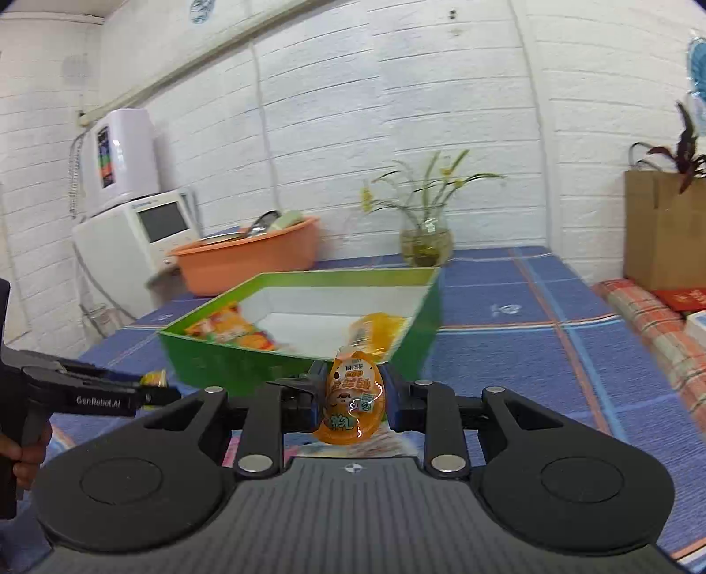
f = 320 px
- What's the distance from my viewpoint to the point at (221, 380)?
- Its depth is about 12.0 inches.
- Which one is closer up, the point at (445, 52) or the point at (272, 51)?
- The point at (445, 52) is closest.
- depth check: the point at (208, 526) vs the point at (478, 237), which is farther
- My answer is the point at (478, 237).
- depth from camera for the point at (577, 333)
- Maybe 12.3 inches.
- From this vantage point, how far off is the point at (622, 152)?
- The camera is 20.8 inches from the point at (622, 152).
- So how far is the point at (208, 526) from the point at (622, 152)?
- I'd say 34.9 inches.
